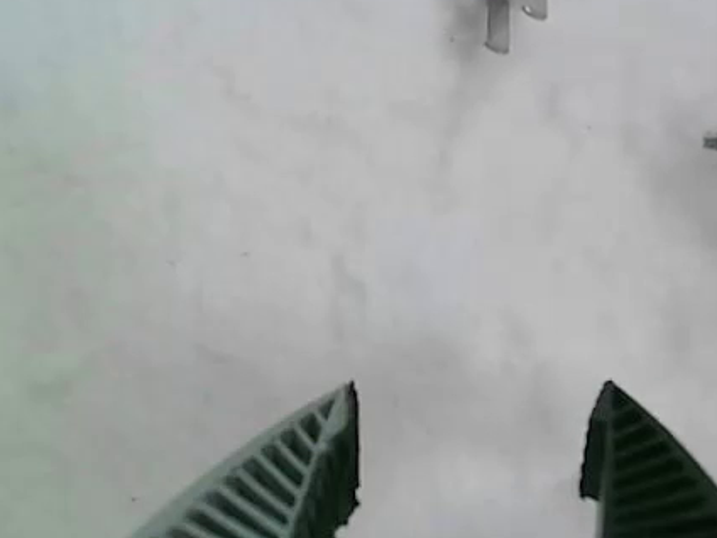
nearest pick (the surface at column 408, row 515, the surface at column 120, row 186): surface at column 408, row 515
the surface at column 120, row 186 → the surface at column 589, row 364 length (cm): 12
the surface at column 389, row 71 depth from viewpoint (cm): 18
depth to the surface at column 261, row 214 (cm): 18
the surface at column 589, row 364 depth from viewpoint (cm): 16
